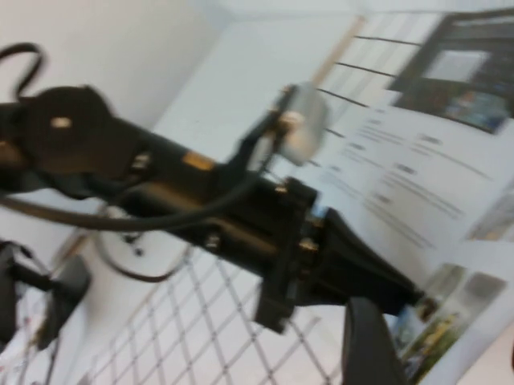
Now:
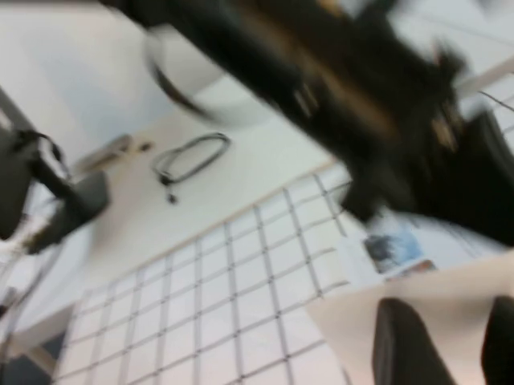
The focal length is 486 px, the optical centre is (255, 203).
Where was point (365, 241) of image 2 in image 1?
hidden
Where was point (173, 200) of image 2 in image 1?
[140, 253]
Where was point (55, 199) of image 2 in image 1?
[44, 293]
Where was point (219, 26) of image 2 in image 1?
moved
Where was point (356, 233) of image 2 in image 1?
hidden
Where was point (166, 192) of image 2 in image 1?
[132, 248]
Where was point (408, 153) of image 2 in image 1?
moved
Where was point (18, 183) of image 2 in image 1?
[4, 291]
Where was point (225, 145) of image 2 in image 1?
hidden
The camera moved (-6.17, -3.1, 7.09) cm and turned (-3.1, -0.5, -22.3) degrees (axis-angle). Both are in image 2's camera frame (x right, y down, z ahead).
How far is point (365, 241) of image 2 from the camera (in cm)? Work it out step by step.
In image 1: hidden, so can't triangulate
Depth ≈ 41.3 cm
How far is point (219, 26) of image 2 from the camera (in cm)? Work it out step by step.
In image 1: it moved, so can't triangulate
Depth ≈ 20.9 cm
